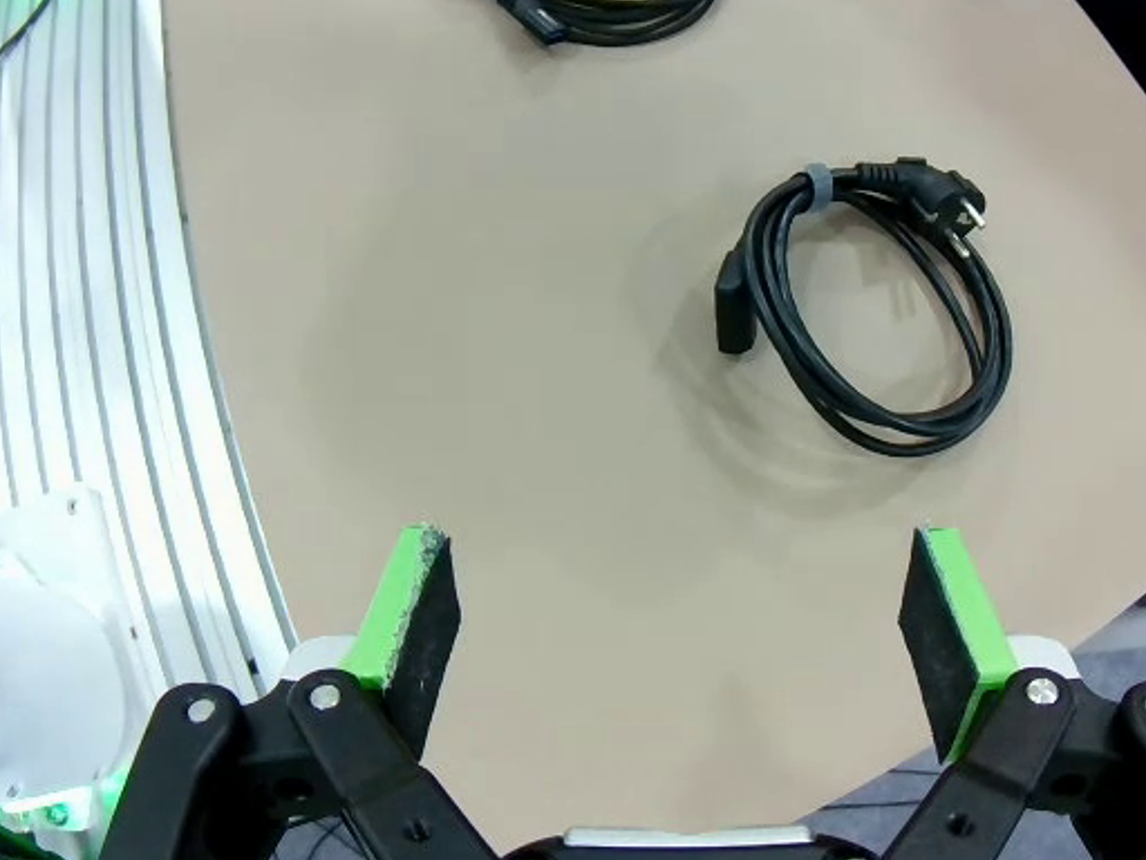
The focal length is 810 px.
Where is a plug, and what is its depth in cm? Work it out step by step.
Location: (733, 298)
Edge pixels: (735, 249), (735, 354)
Size in pixels = 354 - 249 = 105 px
Real size ≈ 4.8 cm
Distance from the camera = focal length × real size / size in pixels = 810 × 4.8 / 105 = 37.0 cm
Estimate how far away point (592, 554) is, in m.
0.334
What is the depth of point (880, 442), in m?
0.359
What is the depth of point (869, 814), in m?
1.074
